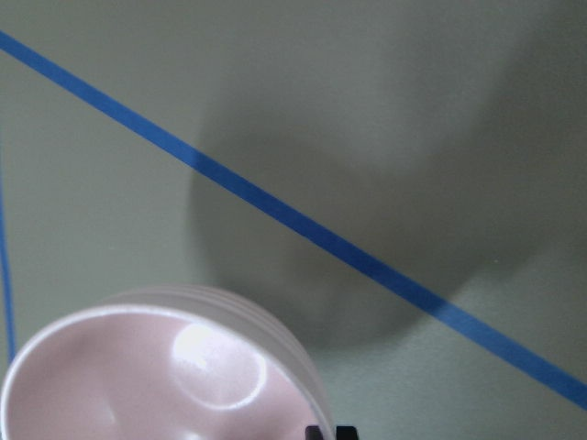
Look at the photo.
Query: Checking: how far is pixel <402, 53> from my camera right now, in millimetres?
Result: about 150 millimetres
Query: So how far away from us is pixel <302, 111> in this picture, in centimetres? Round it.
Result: about 17 centimetres
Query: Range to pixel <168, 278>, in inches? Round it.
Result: about 10 inches
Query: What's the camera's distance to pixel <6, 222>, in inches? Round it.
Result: about 11 inches
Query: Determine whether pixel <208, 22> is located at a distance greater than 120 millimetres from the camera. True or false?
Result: true
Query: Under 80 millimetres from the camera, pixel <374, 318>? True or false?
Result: false
